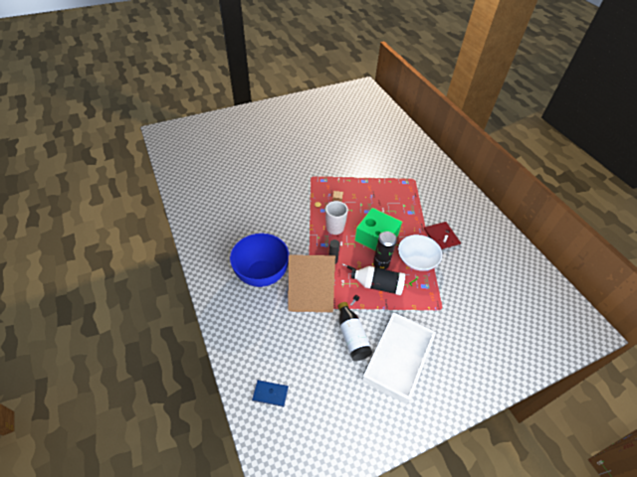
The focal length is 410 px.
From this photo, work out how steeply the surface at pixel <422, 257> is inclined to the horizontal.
2°
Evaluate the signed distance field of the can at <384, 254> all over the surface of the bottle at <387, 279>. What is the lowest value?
23 millimetres
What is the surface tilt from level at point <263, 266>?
0°
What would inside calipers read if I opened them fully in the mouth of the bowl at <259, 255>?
164 millimetres
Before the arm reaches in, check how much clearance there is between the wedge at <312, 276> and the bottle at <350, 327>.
16 millimetres
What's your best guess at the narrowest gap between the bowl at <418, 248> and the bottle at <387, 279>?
39 millimetres
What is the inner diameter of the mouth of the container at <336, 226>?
65 millimetres
